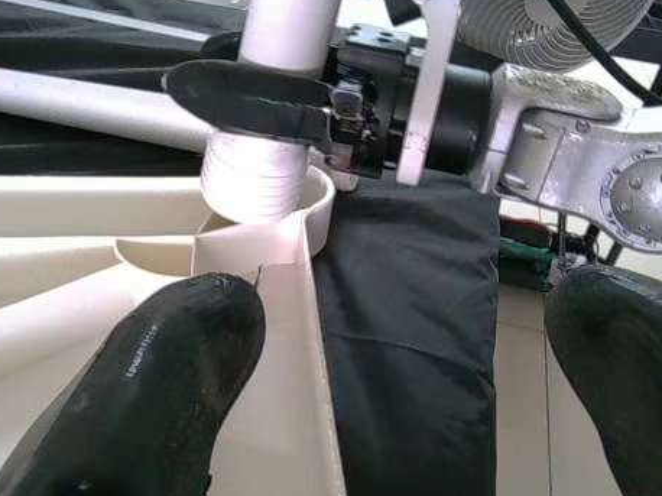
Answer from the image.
Query: How far off is the spot at pixel 525,165 from whoever took this picture?
Result: 0.252m
Query: Give me the depth of the spot at pixel 71,252.
Result: 0.264m
Query: How far is the spot at pixel 258,132 from me, looking through this camera?
Result: 0.251m
